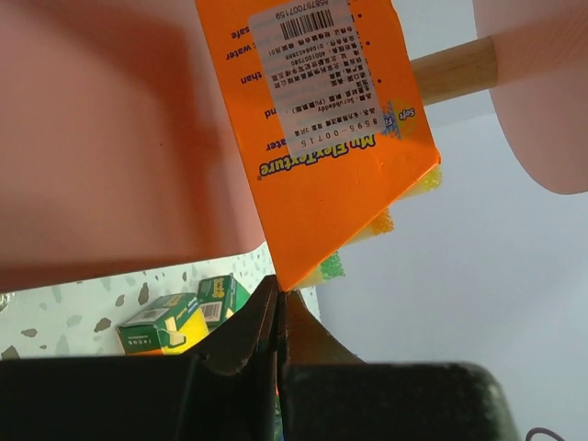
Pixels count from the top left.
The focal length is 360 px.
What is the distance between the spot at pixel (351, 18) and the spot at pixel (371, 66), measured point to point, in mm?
approximately 17 millimetres
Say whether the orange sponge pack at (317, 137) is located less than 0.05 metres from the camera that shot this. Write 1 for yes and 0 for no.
0
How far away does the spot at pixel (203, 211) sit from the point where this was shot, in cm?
approximately 16.3 centimetres
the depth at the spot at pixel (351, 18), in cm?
approximately 11.8 centimetres
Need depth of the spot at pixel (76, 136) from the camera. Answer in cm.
approximately 10.6 centimetres
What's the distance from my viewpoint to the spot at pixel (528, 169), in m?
approximately 0.188 metres
